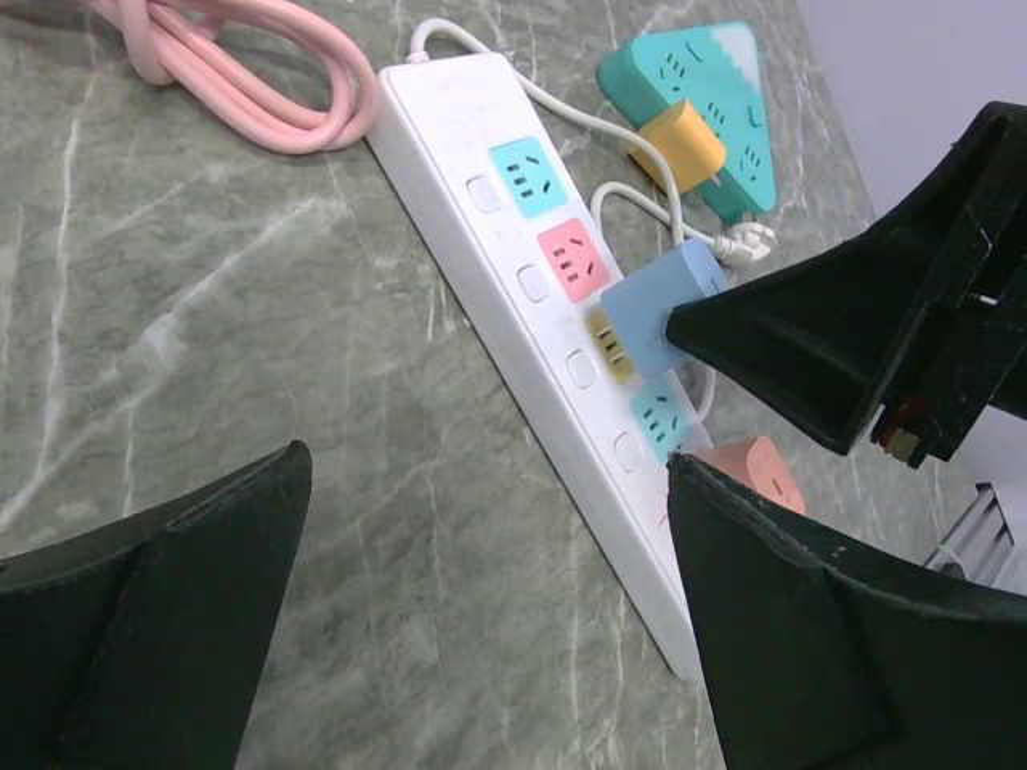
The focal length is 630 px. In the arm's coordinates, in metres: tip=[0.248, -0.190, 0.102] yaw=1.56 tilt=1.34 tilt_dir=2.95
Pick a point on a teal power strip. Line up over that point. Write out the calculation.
Teal power strip: at (703, 64)
Going straight down, the gripper lands at: (329, 517)
Error right in the picture: about 0.187 m
Error up in the picture: about 0.305 m
Picture right, in the arm's axes = (cos(yaw), sin(yaw)) = (cos(1.56), sin(1.56)) = (0.011, 1.000)
Picture up, in the arm's axes = (-sin(yaw), cos(yaw)) = (-1.000, 0.011)
Move = error right * picture right + error up * picture up = 0.187 * (0.011, 1.000) + 0.305 * (-1.000, 0.011) = (-0.303, 0.190) m
Goal = tip + move = (0.248, -0.190) + (-0.303, 0.190) = (-0.055, 0.000) m
Distance to move = sqrt((-0.303)^2 + 0.190^2) = 0.358 m
Already lined up (within 0.02 m)? 0.358 >= 0.02, so no
